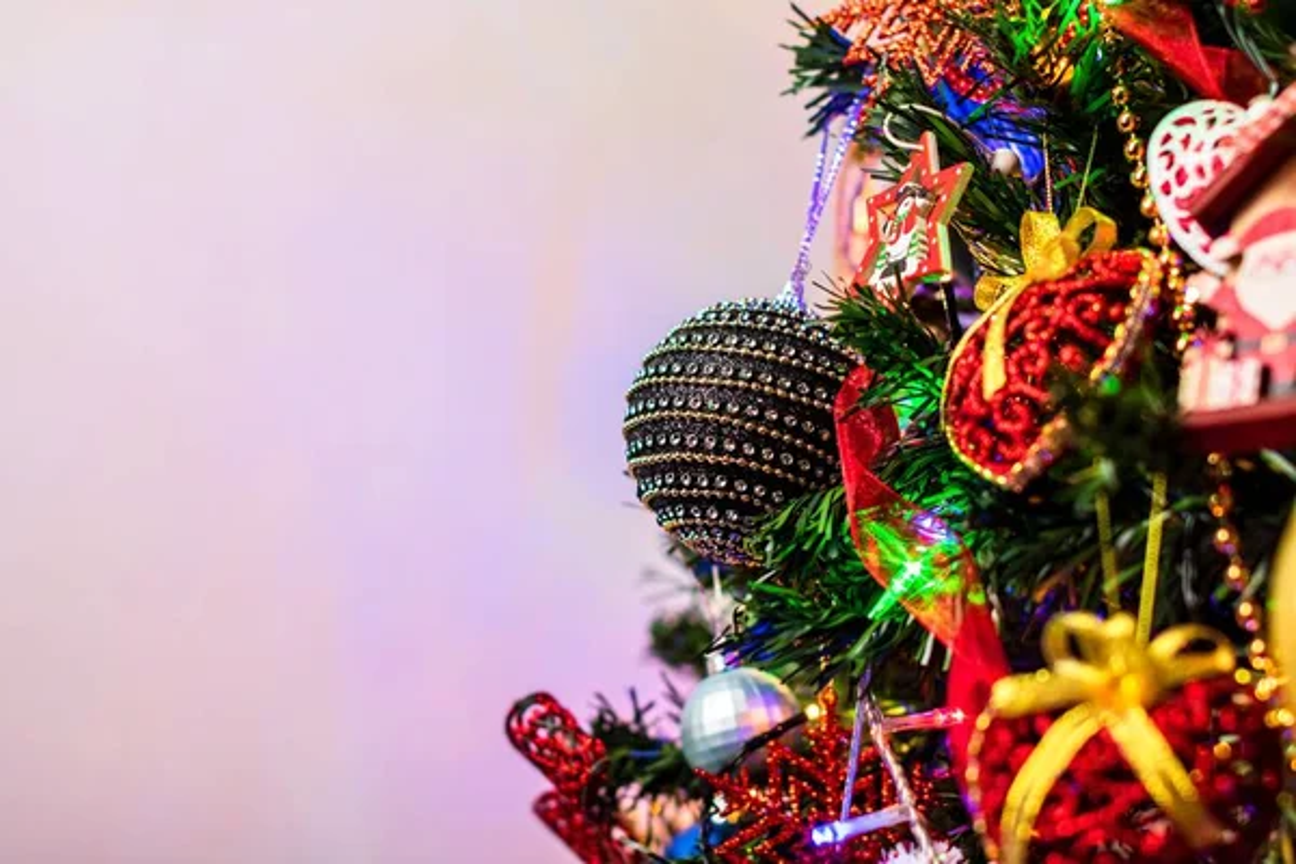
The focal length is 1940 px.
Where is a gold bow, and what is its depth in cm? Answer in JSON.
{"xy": [1040, 268], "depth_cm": 58.8}
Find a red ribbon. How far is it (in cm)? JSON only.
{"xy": [919, 549], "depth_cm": 60.7}
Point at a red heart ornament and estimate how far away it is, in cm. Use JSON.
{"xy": [1037, 359], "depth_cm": 55.5}
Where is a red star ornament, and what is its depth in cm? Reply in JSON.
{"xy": [914, 223], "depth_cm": 63.0}
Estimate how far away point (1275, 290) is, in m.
0.51
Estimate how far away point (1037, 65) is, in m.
0.65
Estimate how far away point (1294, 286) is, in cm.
51.0
